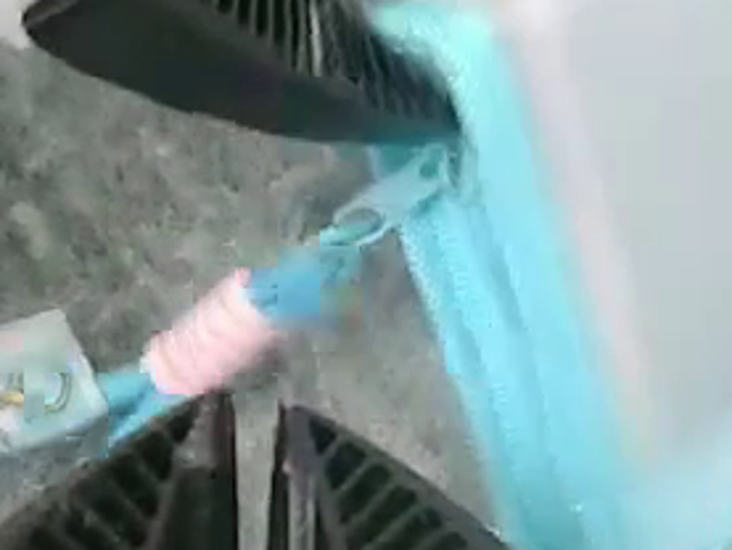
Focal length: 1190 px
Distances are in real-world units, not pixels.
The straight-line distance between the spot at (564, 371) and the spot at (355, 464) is 3.2 inches.
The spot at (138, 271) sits 10.2 inches from the camera.
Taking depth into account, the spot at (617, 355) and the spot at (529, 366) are 0.6 inches apart.
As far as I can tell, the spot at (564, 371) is 8.0 inches from the camera.
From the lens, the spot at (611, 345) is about 8.0 inches away.
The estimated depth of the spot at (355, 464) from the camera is 5.1 inches.
